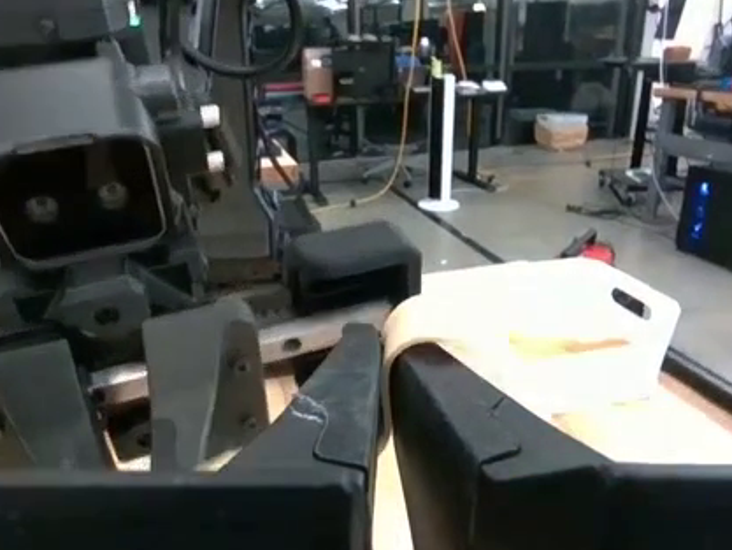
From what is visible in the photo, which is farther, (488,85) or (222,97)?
(488,85)

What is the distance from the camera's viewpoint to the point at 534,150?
16.216ft

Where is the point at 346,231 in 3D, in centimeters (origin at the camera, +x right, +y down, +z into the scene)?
(-0.6, -1.4, 18.2)

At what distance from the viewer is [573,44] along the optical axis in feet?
15.074

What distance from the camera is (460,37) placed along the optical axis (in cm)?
429.0

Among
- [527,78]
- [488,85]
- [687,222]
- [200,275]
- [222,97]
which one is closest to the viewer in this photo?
[200,275]

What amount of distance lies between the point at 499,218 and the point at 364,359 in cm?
381.3

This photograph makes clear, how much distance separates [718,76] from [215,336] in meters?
4.045

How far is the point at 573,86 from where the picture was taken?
4768 millimetres

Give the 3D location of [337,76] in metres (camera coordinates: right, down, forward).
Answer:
(-0.179, -1.245, 3.536)

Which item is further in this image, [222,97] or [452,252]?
[452,252]

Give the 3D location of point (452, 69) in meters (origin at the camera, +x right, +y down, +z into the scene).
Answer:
(0.642, -1.544, 4.274)

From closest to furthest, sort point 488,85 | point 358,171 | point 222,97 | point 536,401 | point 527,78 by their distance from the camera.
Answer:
1. point 222,97
2. point 536,401
3. point 488,85
4. point 358,171
5. point 527,78

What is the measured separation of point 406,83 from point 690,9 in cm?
191.9

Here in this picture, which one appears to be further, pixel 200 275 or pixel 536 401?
pixel 536 401

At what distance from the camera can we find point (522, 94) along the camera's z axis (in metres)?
4.700

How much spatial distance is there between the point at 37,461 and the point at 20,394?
1.6 cm

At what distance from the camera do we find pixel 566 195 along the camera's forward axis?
14.089 feet

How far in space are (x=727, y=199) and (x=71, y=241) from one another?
3.428 metres

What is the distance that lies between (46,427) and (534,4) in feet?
16.416

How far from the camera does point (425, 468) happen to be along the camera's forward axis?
80mm

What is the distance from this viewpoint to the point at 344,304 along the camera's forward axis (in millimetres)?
183

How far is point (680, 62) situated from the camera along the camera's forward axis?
348.5cm
